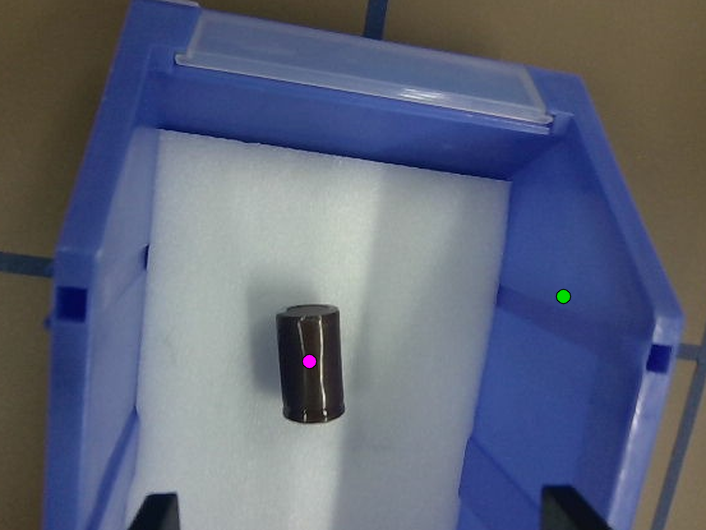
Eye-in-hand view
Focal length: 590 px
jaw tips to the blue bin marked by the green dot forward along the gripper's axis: 10.3 cm.
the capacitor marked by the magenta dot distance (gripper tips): 11.7 cm.
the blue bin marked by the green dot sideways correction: Right 9.8 cm.
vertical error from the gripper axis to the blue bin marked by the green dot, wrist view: Up 4.4 cm.
